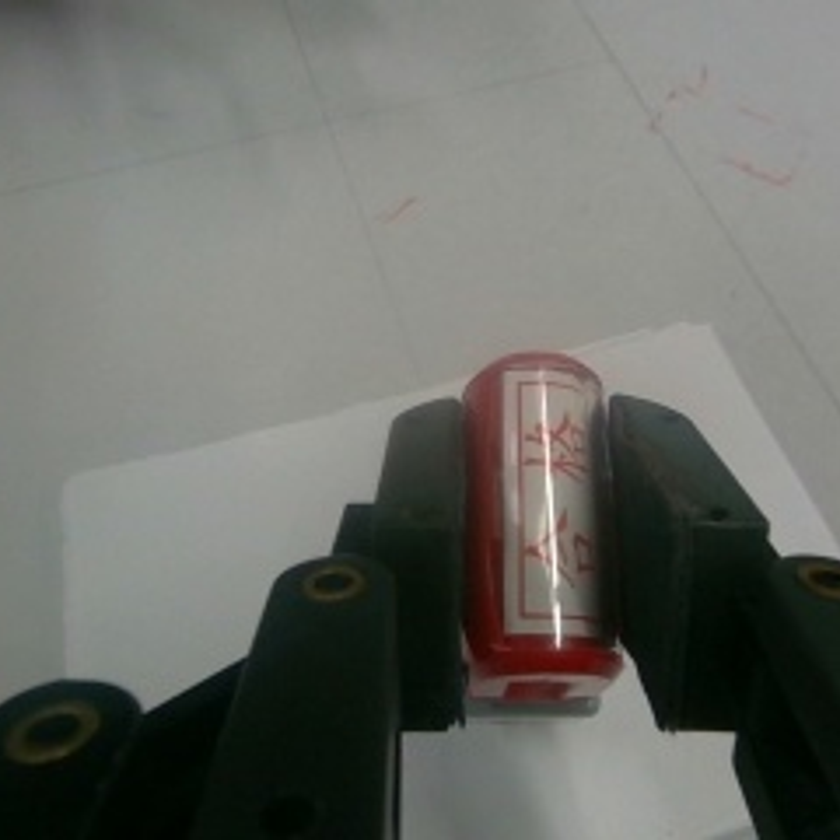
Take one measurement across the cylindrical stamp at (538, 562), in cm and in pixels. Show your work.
Physical size ≈ 4.4 cm
Edges: (526, 354), (547, 704)
Apparent size = √((547 - 526)² + (704 - 354)²) = 351 px
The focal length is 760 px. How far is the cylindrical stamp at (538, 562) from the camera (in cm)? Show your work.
Distance = focal length × physical size / apparent size = 760 × 4.4 / 351 = 9.5 cm
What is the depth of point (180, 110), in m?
0.225
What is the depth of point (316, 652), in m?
0.061
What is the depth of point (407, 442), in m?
0.094
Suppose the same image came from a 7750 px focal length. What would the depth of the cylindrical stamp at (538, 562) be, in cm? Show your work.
Distance = focal length × physical size / apparent size = 7750 × 4.4 / 351 = 97.2 cm
